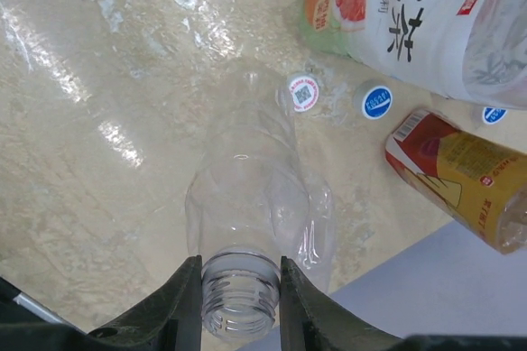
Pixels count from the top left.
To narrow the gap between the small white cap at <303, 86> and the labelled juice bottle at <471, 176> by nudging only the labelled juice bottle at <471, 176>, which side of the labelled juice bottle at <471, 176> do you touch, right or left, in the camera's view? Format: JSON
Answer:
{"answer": "right"}
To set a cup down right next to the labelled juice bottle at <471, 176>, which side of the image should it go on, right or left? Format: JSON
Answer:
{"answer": "right"}
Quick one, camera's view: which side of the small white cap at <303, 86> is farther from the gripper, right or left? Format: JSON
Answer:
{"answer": "right"}
